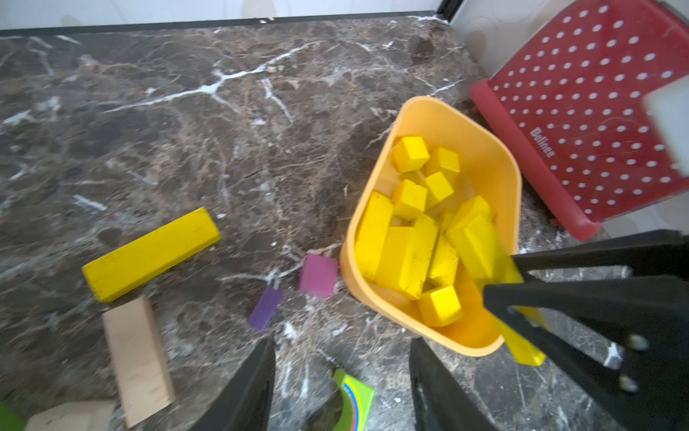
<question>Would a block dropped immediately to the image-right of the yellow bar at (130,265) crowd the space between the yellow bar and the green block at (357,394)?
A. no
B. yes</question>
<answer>B.</answer>
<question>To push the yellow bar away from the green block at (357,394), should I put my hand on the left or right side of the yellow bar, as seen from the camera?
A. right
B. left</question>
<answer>A.</answer>
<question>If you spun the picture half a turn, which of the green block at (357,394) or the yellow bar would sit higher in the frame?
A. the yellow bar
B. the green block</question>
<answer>B.</answer>
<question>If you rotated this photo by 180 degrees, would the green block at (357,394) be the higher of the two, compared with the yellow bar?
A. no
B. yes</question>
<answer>B.</answer>
